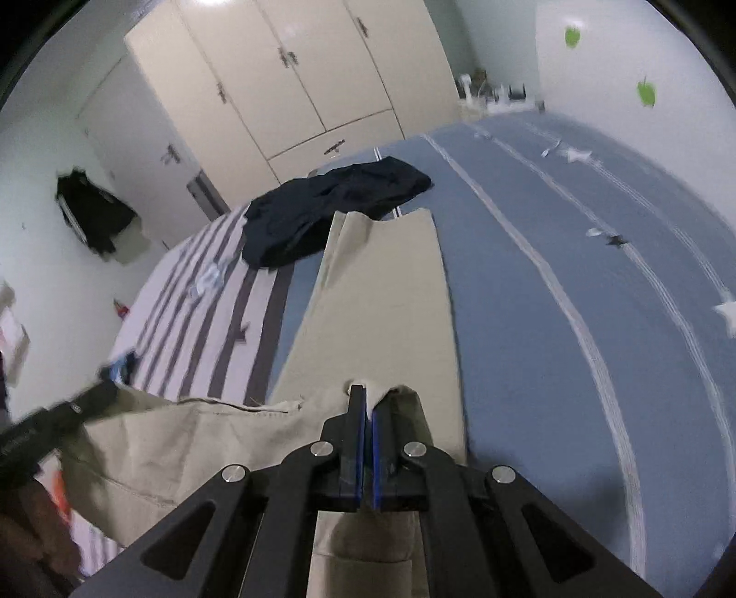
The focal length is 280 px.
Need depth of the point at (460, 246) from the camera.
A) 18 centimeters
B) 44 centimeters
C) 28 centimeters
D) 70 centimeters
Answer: B) 44 centimeters
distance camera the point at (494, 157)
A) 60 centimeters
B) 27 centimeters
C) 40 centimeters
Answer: A) 60 centimeters
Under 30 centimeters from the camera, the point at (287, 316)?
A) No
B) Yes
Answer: A) No
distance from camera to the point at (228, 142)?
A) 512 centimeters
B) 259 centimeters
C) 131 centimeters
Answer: C) 131 centimeters
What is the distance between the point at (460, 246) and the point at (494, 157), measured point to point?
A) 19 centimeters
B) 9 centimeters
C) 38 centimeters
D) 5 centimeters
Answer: C) 38 centimeters
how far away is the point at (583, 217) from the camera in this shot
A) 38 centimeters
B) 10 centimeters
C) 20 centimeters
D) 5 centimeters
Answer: A) 38 centimeters
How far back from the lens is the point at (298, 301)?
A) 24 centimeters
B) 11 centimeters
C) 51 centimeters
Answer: C) 51 centimeters
